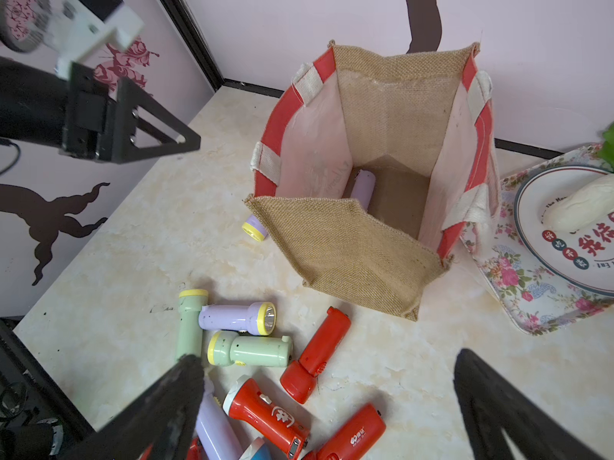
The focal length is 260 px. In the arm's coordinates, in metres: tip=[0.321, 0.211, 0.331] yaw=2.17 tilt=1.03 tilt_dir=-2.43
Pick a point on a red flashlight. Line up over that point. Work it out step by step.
Red flashlight: pixel (300, 374)
Where the gripper would land: (370, 386)
Error right in the picture ≈ -0.091 m
Error up in the picture ≈ 0.012 m
Picture right, in the arm's axes = (cos(yaw), sin(yaw)) = (cos(2.17), sin(2.17)) = (-0.564, 0.826)
Picture up, in the arm's axes = (-sin(yaw), cos(yaw)) = (-0.826, -0.564)
Move = error right × picture right + error up × picture up = -0.091 × (-0.564, 0.826) + 0.012 × (-0.826, -0.564) = (0.041, -0.082) m
Goal = tip + move = (0.321, 0.211) + (0.041, -0.082) = (0.362, 0.129) m
Distance to move = √(0.041² + (-0.082)²) = 0.092 m
Lined up already (within 0.02 m)? 0.092 ≥ 0.02, so no
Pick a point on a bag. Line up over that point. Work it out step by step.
Bag: pixel (395, 115)
Where the gripper would land: (370, 386)
Error right in the picture ≈ 0.067 m
Error up in the picture ≈ 0.303 m
Picture right, in the arm's axes = (cos(yaw), sin(yaw)) = (cos(2.17), sin(2.17)) = (-0.564, 0.826)
Picture up, in the arm's axes = (-sin(yaw), cos(yaw)) = (-0.826, -0.564)
Move = error right × picture right + error up × picture up = 0.067 × (-0.564, 0.826) + 0.303 × (-0.826, -0.564) = (-0.288, -0.116) m
Goal = tip + move = (0.321, 0.211) + (-0.288, -0.116) = (0.033, 0.095) m
Distance to move = √((-0.288)² + (-0.116)²) = 0.310 m
Lined up already (within 0.02 m)? 0.310 ≥ 0.02, so no
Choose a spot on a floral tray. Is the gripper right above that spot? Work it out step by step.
Floral tray: pixel (543, 302)
Where the gripper would land: (370, 386)
Error right in the picture ≈ 0.252 m
Error up in the picture ≈ 0.096 m
Picture right, in the arm's axes = (cos(yaw), sin(yaw)) = (cos(2.17), sin(2.17)) = (-0.564, 0.826)
Picture up, in the arm's axes = (-sin(yaw), cos(yaw)) = (-0.826, -0.564)
Move = error right × picture right + error up × picture up = 0.252 × (-0.564, 0.826) + 0.096 × (-0.826, -0.564) = (-0.221, 0.154) m
Goal = tip + move = (0.321, 0.211) + (-0.221, 0.154) = (0.100, 0.365) m
Distance to move = √((-0.221)² + 0.154²) = 0.269 m
Lined up (within 0.02 m)? 0.269 ≥ 0.02, so no
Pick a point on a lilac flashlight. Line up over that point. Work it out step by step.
Lilac flashlight: pixel (254, 318)
Where the gripper would land: (370, 386)
Error right in the picture ≈ -0.166 m
Error up in the picture ≈ 0.082 m
Picture right, in the arm's axes = (cos(yaw), sin(yaw)) = (cos(2.17), sin(2.17)) = (-0.564, 0.826)
Picture up, in the arm's axes = (-sin(yaw), cos(yaw)) = (-0.826, -0.564)
Move = error right × picture right + error up × picture up = -0.166 × (-0.564, 0.826) + 0.082 × (-0.826, -0.564) = (0.026, -0.183) m
Goal = tip + move = (0.321, 0.211) + (0.026, -0.183) = (0.347, 0.028) m
Distance to move = √(0.026² + (-0.183)²) = 0.185 m
Lined up already (within 0.02 m)? 0.185 ≥ 0.02, so no
